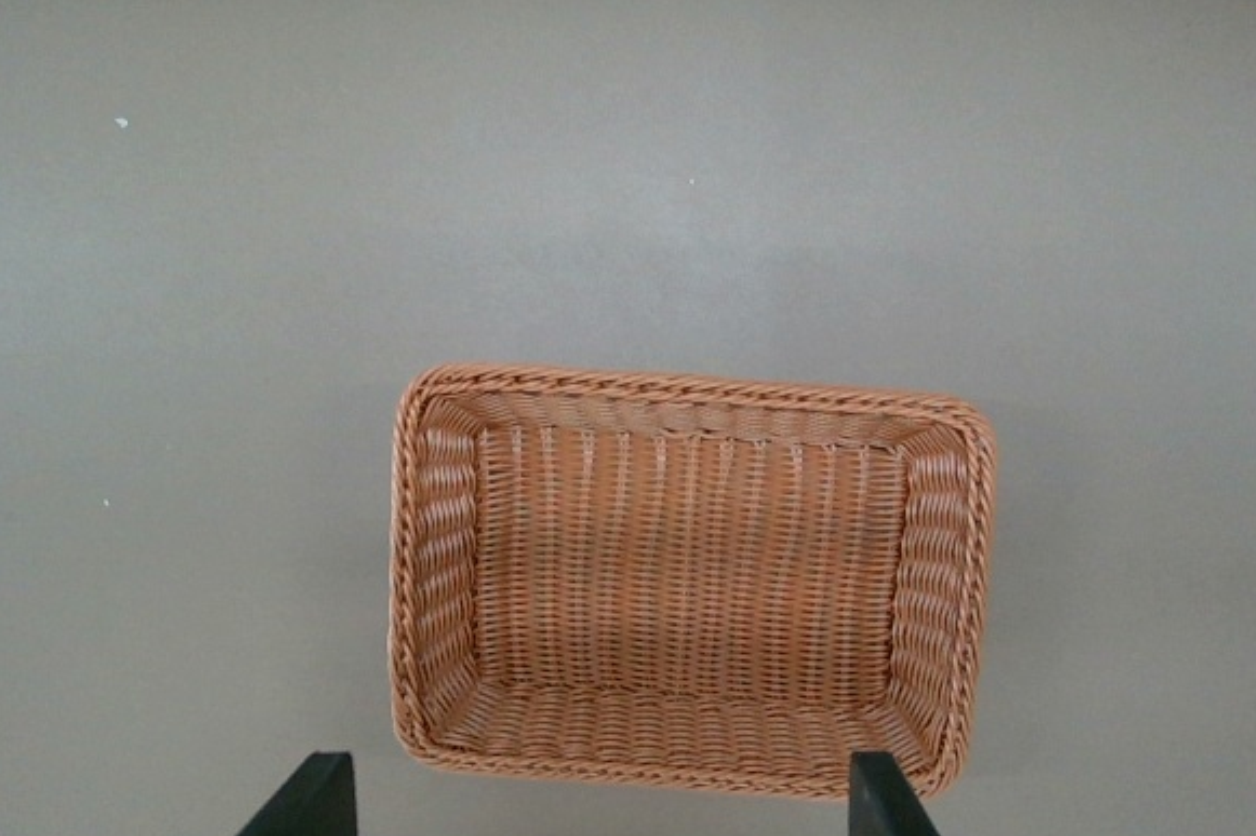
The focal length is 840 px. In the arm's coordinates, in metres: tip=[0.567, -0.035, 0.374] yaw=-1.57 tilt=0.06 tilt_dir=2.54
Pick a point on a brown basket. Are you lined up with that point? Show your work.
Brown basket: pixel (695, 383)
Spot straight below the gripper: (661, 472)
Offset right in the image ≈ 0.021 m
Offset up in the image ≈ 0.059 m
Image right, in the arm's axes = (cos(yaw), sin(yaw)) = (cos(-1.57), sin(-1.57)) = (0.001, -1.000)
Image up, in the arm's axes = (-sin(yaw), cos(yaw)) = (1.000, 0.001)
Move = offset right × image right + offset up × image up = 0.021 × (0.001, -1.000) + 0.059 × (1.000, 0.001) = (0.059, -0.021) m
Target = tip + move = (0.567, -0.035) + (0.059, -0.021) = (0.626, -0.056) m
Length of the move = √(0.059² + (-0.021)²) = 0.063 m
Lined up (within 0.02 m)? 0.063 ≥ 0.02, so no
